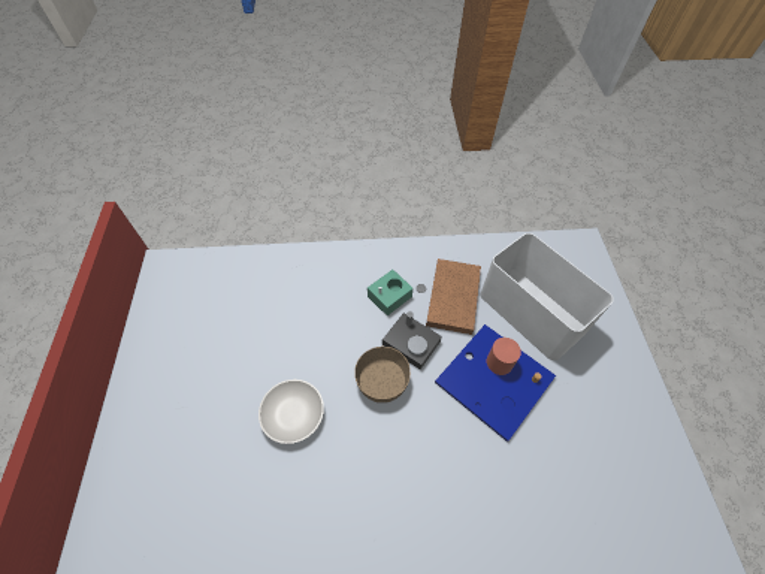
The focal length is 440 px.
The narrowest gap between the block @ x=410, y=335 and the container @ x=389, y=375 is 1.1 centimetres.
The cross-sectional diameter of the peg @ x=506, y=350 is 4.8 centimetres.
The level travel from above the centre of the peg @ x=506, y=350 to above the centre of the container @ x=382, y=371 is 21.3 centimetres.
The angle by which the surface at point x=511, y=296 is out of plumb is 0°.
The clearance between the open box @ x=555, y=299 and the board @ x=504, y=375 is 2.4 centimetres.
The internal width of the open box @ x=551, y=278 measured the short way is 10.4 centimetres.
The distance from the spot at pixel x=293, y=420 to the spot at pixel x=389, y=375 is 18.0 centimetres.
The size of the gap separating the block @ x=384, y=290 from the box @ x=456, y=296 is 3.6 centimetres.
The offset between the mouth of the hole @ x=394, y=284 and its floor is 2.5 centimetres.
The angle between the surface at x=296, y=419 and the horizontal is 0°.
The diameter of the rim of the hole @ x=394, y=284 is 3.0 centimetres.
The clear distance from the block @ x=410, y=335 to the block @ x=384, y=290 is 2.3 centimetres.
